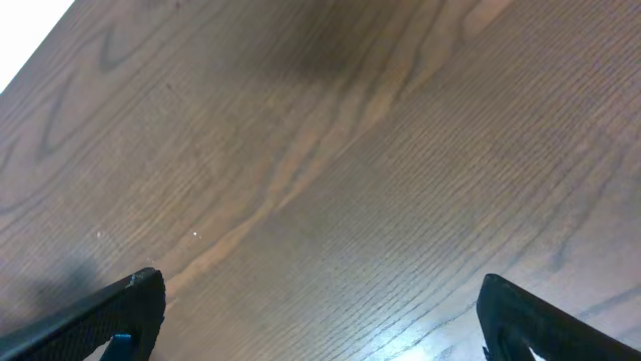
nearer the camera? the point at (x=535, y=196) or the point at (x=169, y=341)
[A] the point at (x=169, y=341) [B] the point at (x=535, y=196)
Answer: B
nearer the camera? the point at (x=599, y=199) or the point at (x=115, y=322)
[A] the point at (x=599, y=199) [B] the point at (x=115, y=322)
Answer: B
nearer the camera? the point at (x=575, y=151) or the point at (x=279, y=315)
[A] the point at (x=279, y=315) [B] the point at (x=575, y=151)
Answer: B
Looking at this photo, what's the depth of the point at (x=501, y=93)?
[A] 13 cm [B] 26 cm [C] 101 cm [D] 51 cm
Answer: B
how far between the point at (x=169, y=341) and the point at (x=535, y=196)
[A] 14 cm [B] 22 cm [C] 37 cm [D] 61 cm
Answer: C
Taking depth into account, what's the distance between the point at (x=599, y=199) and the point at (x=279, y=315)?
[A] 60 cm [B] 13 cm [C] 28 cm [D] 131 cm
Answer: C
